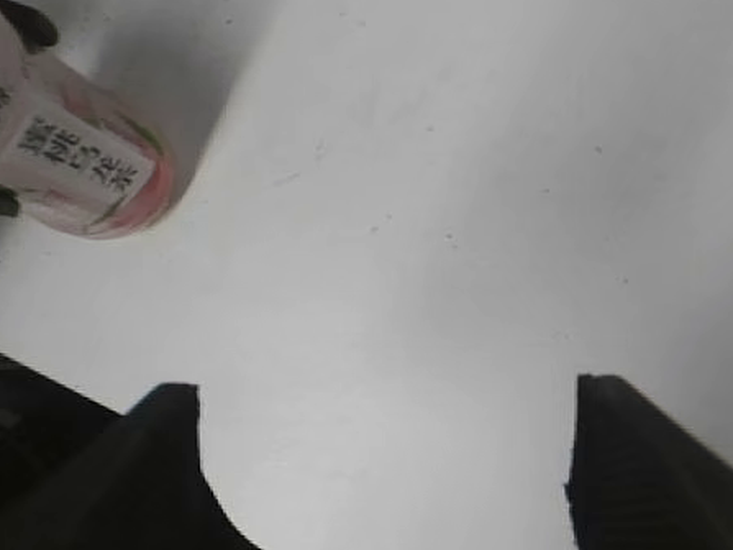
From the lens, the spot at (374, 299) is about 36.6 centimetres away.
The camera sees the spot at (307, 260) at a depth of 37.2 centimetres.
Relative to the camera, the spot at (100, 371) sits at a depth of 38.4 centimetres.
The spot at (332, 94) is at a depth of 37.4 centimetres.
